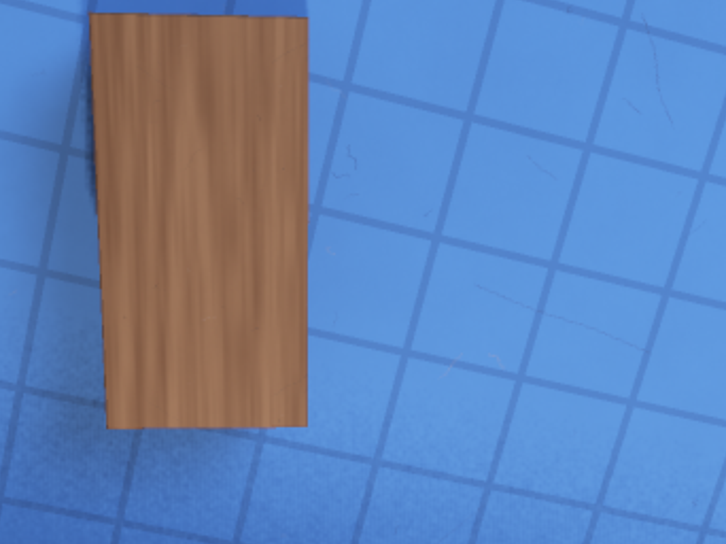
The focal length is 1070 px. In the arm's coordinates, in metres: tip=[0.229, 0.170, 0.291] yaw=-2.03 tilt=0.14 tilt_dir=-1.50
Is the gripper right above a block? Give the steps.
Block: at (202, 217)
Going straight down, the gripper lands at: (312, 189)
Offset right in the picture ≈ -0.029 m
Offset up in the picture ≈ 0.001 m
Picture right, in the arm's axes = (cos(yaw), sin(yaw)) = (cos(-2.03), sin(-2.03)) = (-0.443, -0.896)
Picture up, in the arm's axes = (-sin(yaw), cos(yaw)) = (0.896, -0.443)
Move = offset right * picture right + offset up * picture up = -0.029 * (-0.443, -0.896) + 0.001 * (0.896, -0.443) = (0.014, 0.026) m
New position = tip + move = (0.229, 0.170) + (0.014, 0.026) = (0.243, 0.196) m
Distance to move = sqrt(0.014^2 + 0.026^2) = 0.030 m
Lined up (within 0.02 m)? 0.030 >= 0.02, so no
